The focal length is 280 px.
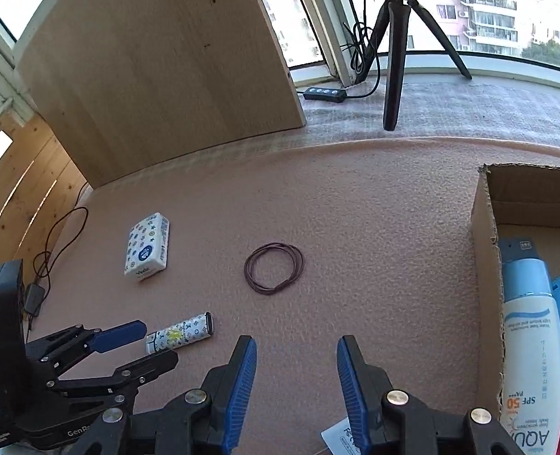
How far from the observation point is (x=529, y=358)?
0.307 ft

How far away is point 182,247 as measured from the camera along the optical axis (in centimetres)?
32.0

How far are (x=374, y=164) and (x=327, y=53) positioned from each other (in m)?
0.233

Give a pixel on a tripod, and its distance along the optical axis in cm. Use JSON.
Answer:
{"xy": [395, 44], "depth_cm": 25.1}

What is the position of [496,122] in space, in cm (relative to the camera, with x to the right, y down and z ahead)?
(25.8, -14.2, 25.4)

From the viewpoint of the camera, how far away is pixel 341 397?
0.166 meters

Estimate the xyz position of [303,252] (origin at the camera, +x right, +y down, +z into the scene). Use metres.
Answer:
(0.020, 0.022, 0.249)

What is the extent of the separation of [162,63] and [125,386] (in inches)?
15.59

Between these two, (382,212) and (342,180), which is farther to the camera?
(342,180)

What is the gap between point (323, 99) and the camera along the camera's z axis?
39.3cm

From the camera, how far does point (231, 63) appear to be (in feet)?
1.048

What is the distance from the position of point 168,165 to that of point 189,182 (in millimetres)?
104

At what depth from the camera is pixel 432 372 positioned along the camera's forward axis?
0.151 meters

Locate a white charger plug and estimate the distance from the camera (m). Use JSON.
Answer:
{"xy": [340, 450], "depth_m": 0.127}

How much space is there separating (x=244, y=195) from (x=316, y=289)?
15.3cm

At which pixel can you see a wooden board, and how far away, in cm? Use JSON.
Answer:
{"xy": [166, 67], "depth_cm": 33.9}

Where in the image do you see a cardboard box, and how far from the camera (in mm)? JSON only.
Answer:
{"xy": [485, 237], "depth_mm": 148}

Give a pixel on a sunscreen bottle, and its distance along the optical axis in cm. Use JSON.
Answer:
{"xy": [528, 342], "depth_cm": 9.9}

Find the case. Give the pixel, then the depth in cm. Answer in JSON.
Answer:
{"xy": [187, 327], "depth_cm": 23.8}

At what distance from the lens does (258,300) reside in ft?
0.782

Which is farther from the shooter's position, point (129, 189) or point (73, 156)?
point (73, 156)

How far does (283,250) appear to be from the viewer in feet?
0.848

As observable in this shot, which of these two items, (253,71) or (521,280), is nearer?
(521,280)
